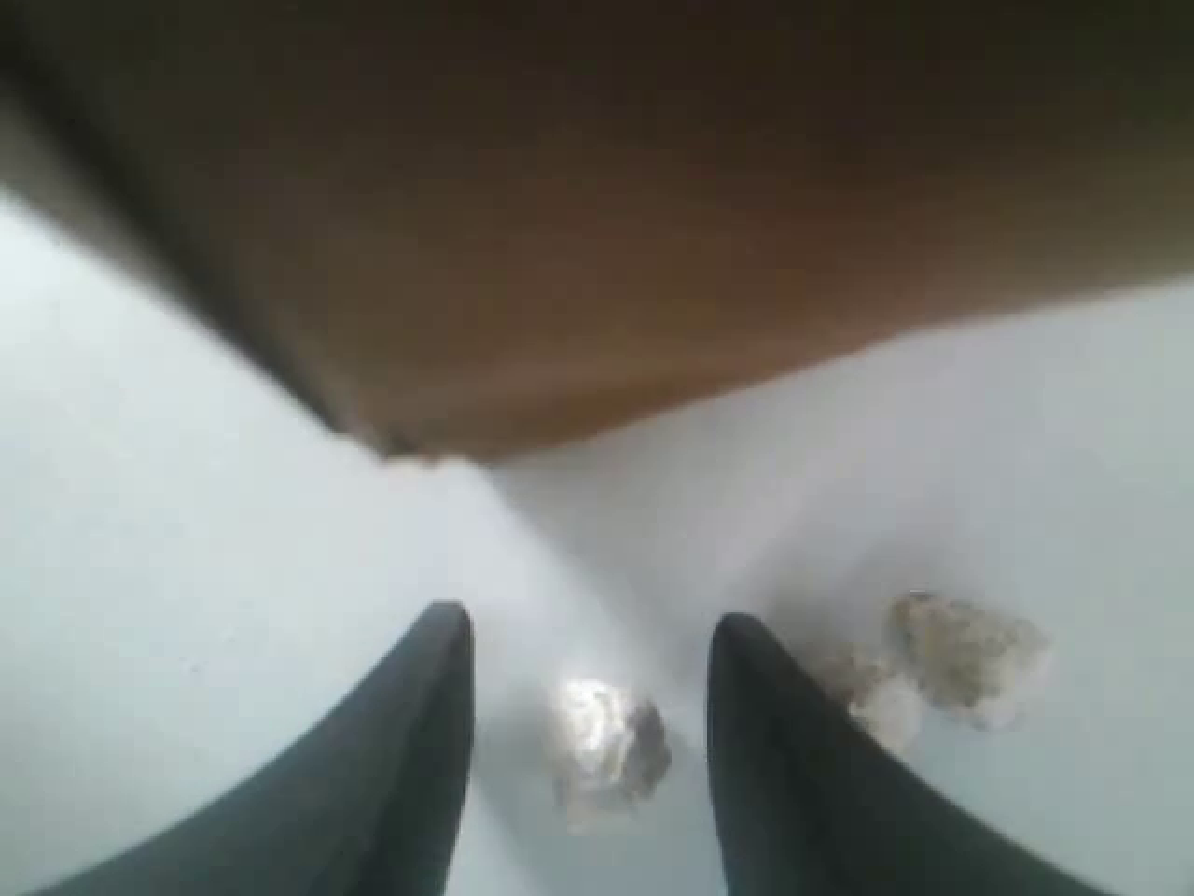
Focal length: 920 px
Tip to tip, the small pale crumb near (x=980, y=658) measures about 2 cm.
